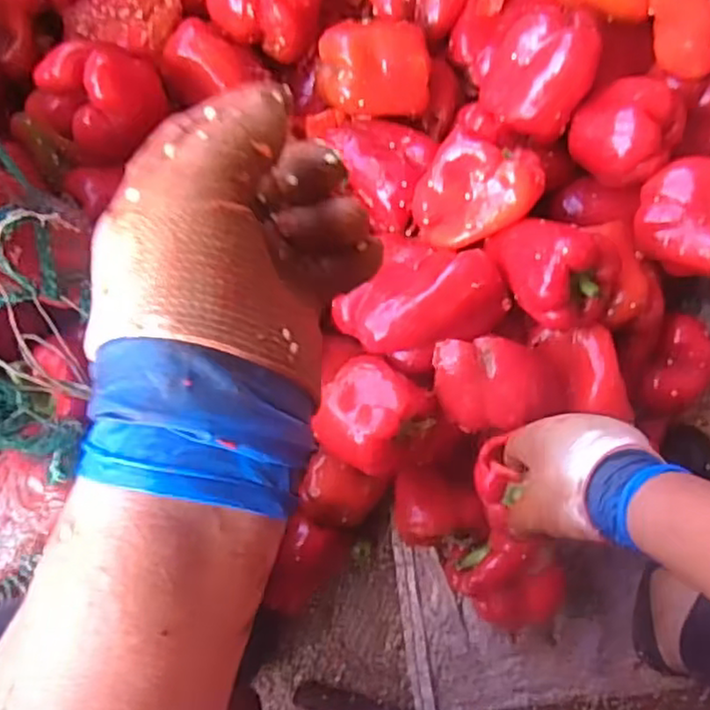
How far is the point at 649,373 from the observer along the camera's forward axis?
612 millimetres

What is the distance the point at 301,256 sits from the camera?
0.290 meters

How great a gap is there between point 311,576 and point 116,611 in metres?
0.486

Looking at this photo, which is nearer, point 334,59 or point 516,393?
point 516,393

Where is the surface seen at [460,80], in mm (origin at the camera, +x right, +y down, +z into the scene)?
(107, -269, 665)

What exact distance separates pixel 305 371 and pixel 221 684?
0.107m

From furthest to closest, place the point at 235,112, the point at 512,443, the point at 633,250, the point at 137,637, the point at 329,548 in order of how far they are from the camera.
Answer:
the point at 329,548 > the point at 633,250 > the point at 512,443 > the point at 235,112 > the point at 137,637

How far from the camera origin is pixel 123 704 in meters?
0.199

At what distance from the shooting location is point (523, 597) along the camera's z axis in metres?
0.626

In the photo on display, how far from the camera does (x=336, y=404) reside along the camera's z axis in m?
0.550

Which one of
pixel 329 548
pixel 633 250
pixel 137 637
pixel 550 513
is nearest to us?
pixel 137 637

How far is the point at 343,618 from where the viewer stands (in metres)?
0.710

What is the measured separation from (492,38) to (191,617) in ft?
1.927

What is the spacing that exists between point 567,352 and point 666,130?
0.214 m

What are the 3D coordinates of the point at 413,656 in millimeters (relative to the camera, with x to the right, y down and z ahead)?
(64, 314, 703)

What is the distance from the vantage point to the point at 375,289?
562mm

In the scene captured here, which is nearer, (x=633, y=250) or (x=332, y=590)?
(x=633, y=250)

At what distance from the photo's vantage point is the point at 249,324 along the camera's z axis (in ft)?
0.684

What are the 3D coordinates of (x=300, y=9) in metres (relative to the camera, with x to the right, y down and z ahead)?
(-0.046, -0.313, 0.629)

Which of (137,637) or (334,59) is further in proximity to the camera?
(334,59)

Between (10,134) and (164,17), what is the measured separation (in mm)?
179

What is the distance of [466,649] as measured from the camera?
701mm

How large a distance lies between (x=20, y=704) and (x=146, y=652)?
1.45 inches
